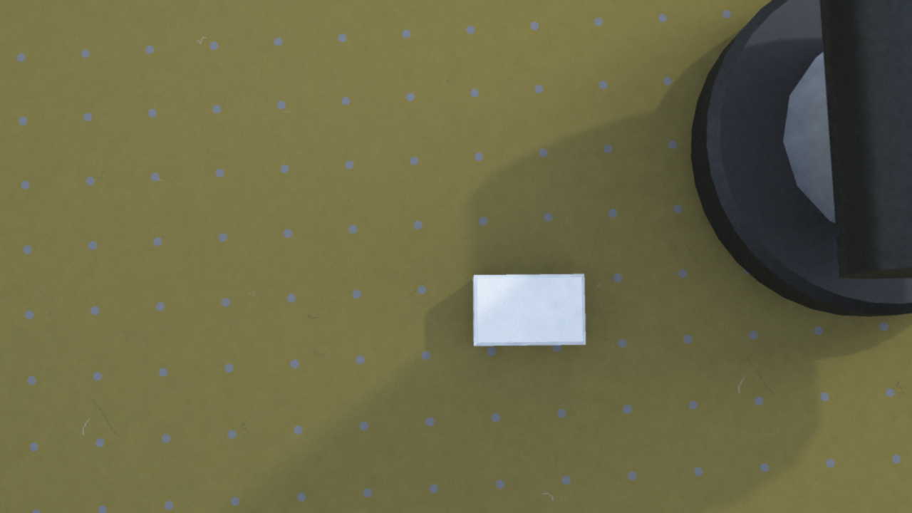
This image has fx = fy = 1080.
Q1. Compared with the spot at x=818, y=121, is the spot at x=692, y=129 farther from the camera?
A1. yes

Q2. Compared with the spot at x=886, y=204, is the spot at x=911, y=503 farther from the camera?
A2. yes

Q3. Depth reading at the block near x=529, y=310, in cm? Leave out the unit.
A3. 40.3

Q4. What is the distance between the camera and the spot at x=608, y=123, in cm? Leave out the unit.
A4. 43.5

